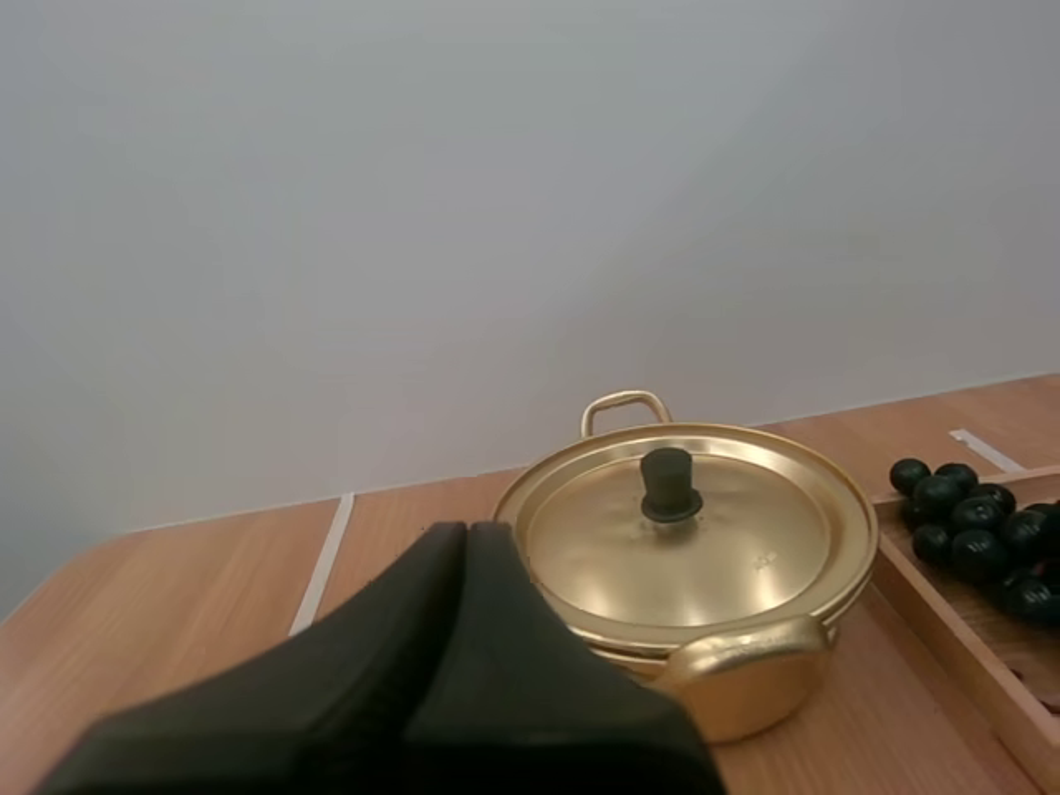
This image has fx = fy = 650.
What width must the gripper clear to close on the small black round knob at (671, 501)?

2.1 centimeters

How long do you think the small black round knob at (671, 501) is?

3.3 centimeters

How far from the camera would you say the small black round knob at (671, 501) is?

28.4 centimeters

